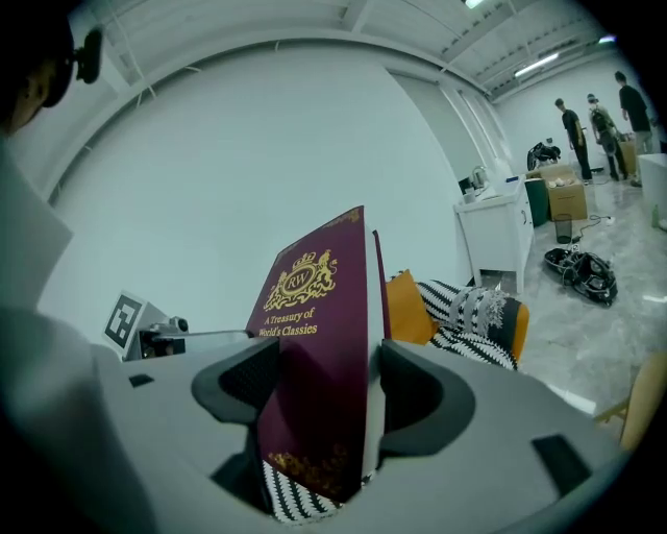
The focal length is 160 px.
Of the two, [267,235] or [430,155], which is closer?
[267,235]

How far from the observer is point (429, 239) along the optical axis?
1.01 metres

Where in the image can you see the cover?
(307,386)

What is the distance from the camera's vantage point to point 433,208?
101.7 centimetres

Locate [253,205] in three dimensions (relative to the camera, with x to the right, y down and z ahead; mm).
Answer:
(-389, -282, 717)

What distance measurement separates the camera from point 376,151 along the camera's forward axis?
2.890 ft

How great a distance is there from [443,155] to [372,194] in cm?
93.6

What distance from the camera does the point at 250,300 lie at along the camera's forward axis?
0.73m

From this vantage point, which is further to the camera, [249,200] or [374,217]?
[374,217]

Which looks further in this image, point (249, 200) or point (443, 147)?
point (443, 147)

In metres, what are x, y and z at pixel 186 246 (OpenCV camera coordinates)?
(-0.744, -0.079, 0.632)

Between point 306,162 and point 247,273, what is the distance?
0.67 meters

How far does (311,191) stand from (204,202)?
1.848 ft

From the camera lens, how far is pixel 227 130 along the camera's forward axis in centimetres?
63.9

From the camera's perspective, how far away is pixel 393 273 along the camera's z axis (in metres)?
0.94

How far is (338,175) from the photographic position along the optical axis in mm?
823

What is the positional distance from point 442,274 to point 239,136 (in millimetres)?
1646

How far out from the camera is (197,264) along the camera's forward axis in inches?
25.74
